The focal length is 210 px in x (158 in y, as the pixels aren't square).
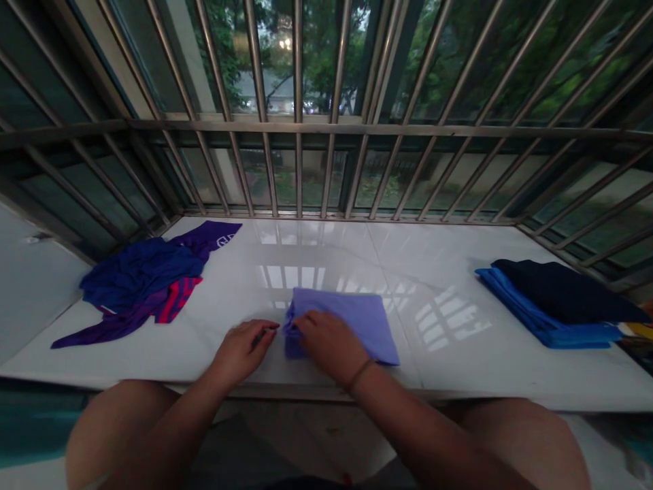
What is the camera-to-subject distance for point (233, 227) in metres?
0.802

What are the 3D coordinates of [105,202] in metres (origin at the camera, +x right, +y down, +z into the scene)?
(-0.617, -0.158, 0.528)

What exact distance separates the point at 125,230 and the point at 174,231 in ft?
0.477

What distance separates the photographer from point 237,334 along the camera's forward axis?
0.417 m

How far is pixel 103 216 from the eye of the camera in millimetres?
524

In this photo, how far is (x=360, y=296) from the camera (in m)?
0.536

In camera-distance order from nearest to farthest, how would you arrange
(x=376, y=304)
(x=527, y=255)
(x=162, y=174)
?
(x=376, y=304) < (x=162, y=174) < (x=527, y=255)

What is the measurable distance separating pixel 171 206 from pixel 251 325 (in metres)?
0.724

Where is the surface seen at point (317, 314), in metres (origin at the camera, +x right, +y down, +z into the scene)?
(-0.019, 0.178, 0.419)

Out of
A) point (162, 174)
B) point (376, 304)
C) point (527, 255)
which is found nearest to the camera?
point (376, 304)

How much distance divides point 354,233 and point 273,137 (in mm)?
588

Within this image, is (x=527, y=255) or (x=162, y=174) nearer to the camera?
(x=162, y=174)

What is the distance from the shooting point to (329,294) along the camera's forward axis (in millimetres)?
520

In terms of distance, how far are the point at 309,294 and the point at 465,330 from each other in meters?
1.491

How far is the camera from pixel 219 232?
759mm

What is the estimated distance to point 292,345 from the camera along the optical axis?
17.70 inches

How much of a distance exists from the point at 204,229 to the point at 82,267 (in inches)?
14.01

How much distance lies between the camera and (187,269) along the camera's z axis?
580 mm

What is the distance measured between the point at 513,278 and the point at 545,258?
35.2 cm

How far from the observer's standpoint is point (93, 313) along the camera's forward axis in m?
0.467

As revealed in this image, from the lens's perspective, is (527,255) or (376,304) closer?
(376,304)

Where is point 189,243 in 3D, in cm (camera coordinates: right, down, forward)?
(-47.2, -0.8, 68.7)
